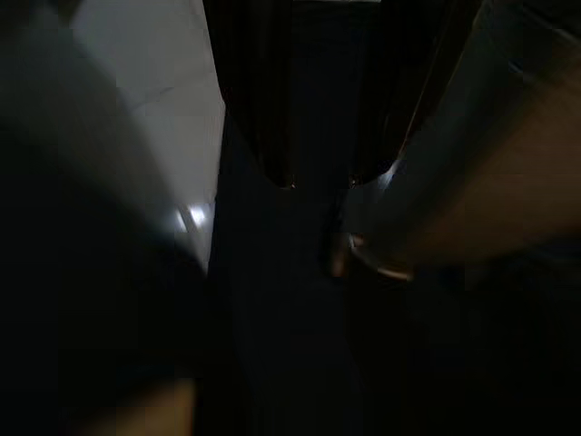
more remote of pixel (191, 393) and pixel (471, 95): pixel (191, 393)
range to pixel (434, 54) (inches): 3
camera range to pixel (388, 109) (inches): 3
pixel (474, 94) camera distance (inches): 3
